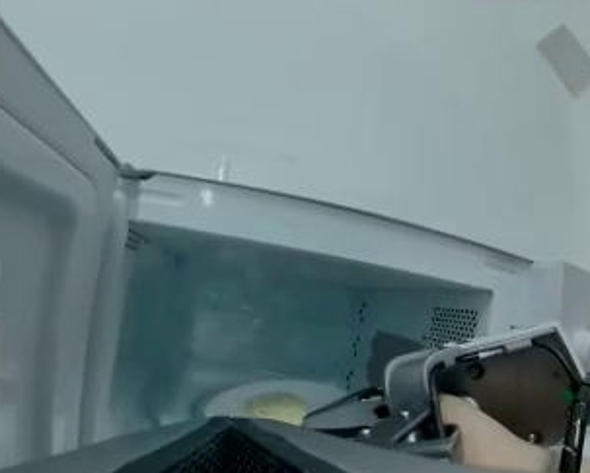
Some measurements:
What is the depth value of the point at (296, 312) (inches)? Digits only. 17
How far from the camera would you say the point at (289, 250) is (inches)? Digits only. 7
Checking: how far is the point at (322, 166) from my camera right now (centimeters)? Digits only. 60
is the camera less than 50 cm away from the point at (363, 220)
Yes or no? yes
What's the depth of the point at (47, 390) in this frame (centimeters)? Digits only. 9
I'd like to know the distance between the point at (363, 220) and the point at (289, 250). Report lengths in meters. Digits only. 0.05
